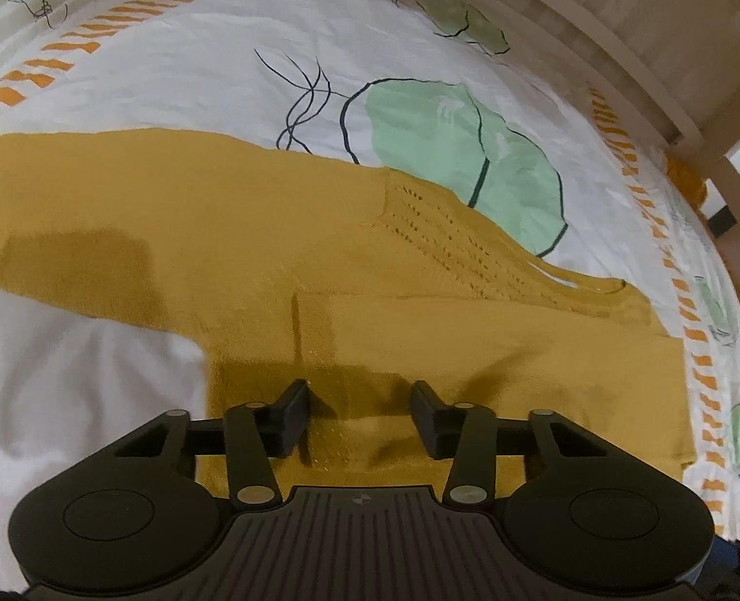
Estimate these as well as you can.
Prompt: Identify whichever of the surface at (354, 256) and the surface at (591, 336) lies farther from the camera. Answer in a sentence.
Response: It would be the surface at (591, 336).

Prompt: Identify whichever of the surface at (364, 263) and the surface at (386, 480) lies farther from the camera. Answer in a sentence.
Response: It would be the surface at (364, 263).

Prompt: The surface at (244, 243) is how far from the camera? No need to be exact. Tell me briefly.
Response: Somewhere near 18 cm.

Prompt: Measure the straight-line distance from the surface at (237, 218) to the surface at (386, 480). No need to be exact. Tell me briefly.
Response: ~15 cm

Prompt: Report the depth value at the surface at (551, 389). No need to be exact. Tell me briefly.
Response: Estimated at 20 cm.

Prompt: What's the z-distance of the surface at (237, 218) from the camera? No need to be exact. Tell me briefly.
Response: 18 cm from the camera.

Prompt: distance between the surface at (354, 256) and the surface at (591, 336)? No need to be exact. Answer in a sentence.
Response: I'd say 19 cm.

